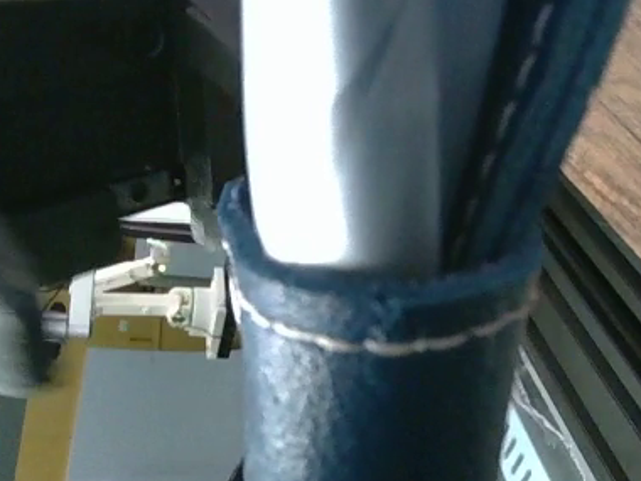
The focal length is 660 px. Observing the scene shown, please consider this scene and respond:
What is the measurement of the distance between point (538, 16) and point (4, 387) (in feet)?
0.258

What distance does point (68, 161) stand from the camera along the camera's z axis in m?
0.159

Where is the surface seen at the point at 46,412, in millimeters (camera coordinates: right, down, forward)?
(-1481, 928, 3624)

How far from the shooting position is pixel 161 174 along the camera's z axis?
18.1 centimetres

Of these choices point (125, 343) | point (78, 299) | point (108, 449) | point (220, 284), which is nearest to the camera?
point (78, 299)

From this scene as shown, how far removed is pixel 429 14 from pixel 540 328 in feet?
1.237

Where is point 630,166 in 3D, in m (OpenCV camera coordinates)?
(0.158, -0.038, 0.329)

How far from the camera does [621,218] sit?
332 millimetres

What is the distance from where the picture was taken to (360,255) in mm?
45

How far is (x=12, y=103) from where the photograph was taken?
144 mm

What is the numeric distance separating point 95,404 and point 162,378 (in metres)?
0.403

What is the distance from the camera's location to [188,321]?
58.66 inches

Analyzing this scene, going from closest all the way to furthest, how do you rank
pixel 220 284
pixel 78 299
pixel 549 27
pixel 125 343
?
pixel 549 27 → pixel 78 299 → pixel 220 284 → pixel 125 343

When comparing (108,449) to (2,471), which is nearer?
(2,471)

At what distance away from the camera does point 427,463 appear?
0.164 feet

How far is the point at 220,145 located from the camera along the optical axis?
6.46 inches

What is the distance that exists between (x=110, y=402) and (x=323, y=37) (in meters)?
4.101

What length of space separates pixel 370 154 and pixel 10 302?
5.8 cm

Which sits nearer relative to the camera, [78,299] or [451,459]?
[451,459]

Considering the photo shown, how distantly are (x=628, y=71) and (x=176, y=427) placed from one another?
3.753m

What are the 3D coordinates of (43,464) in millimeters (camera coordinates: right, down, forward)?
(-1418, 1145, 3434)

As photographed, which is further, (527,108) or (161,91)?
(161,91)

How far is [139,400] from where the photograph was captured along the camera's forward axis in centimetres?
387.9
